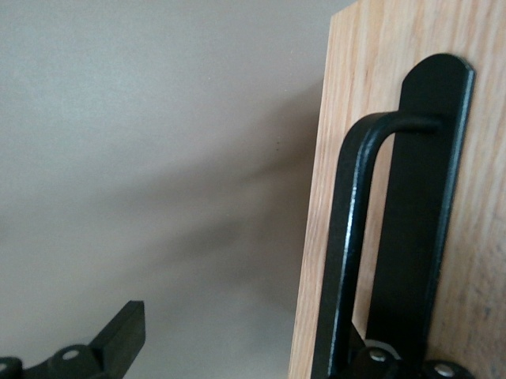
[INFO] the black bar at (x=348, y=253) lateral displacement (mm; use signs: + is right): 42
